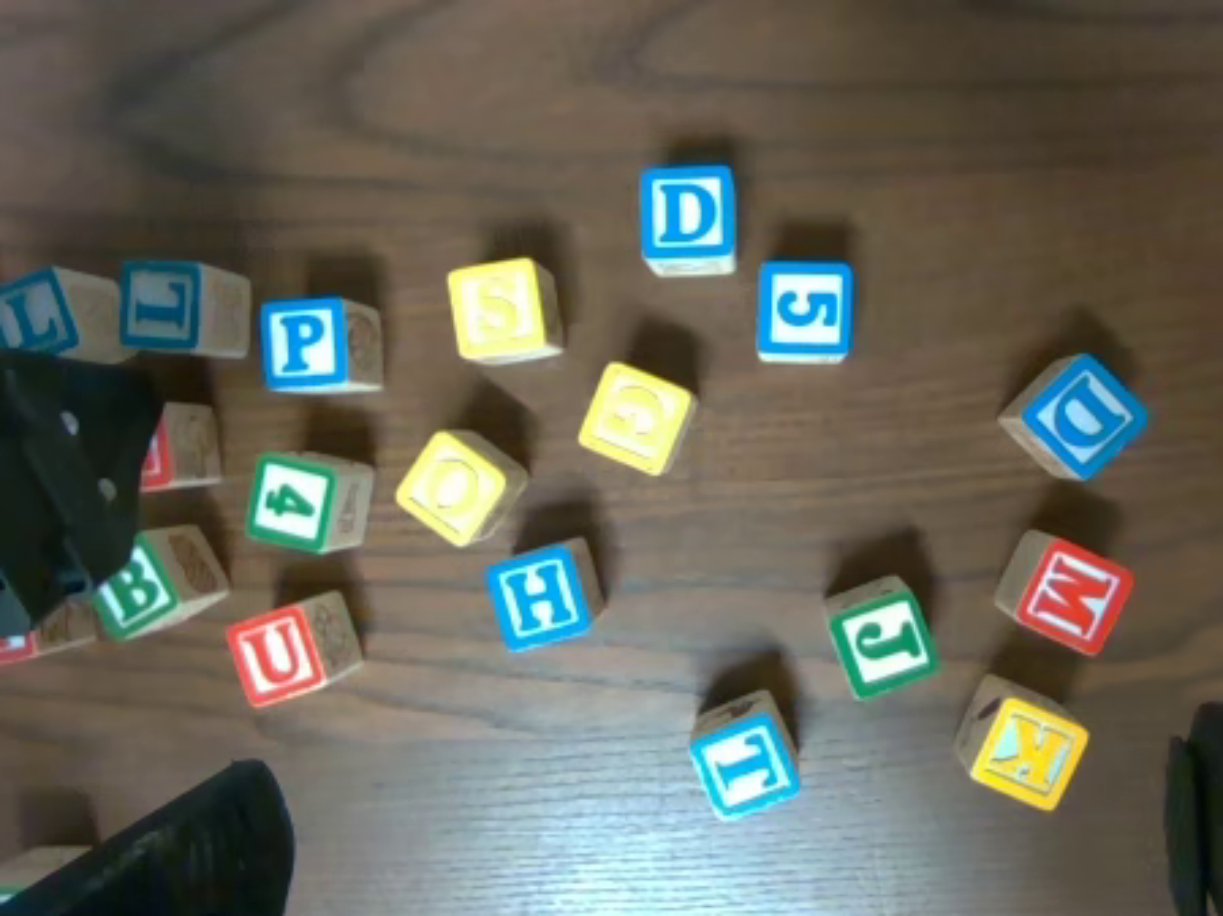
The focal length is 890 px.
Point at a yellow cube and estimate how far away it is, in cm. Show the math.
Position in the image: (642, 409)
Edges: (594, 402), (680, 437)
Size in pixels = sqrt((680 - 594)^2 + (437 - 402)^2) = 93 px
Physical size: about 3.1 cm
Distance = focal length * physical size / size in pixels = 890 * 3.1 / 93 = 29.7 cm
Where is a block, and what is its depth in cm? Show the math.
Position in the image: (1072, 419)
Edges: (1036, 380), (1113, 457)
Size in pixels = sqrt((1113 - 1036)^2 + (457 - 380)^2) = 109 px
Physical size: about 3.5 cm
Distance = focal length * physical size / size in pixels = 890 * 3.5 / 109 = 28.6 cm
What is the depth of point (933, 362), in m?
0.32
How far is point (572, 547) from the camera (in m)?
0.31
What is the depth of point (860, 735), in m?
0.32
